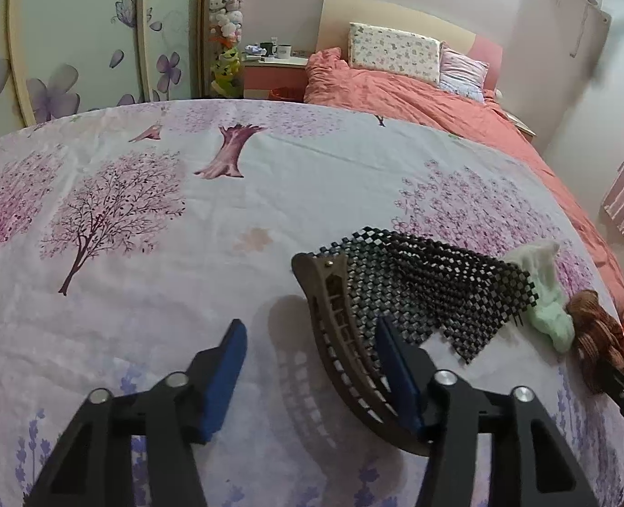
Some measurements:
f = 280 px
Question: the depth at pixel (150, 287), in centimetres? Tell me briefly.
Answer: Maybe 13.2 cm.

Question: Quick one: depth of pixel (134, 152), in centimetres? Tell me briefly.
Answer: Close to 21.3 cm.

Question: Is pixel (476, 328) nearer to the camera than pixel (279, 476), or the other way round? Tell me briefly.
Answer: Pixel (279, 476) is closest.

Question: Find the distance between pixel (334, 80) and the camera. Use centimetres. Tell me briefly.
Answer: Maybe 119.1 cm.

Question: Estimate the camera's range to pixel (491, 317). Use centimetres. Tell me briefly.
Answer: I'd say 14.7 cm.

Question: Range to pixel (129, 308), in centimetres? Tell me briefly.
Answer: 12.2 cm from the camera.

